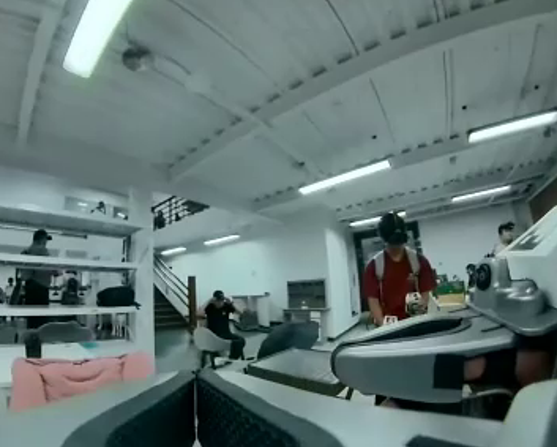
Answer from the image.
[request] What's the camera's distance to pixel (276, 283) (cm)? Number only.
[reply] 526.7
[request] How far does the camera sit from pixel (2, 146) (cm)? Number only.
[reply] 134.9
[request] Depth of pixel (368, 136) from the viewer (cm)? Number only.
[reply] 308.8
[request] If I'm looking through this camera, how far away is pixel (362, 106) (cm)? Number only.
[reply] 251.3
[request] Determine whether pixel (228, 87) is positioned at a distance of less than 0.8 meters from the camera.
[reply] nope
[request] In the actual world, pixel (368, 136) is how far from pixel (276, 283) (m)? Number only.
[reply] 3.446
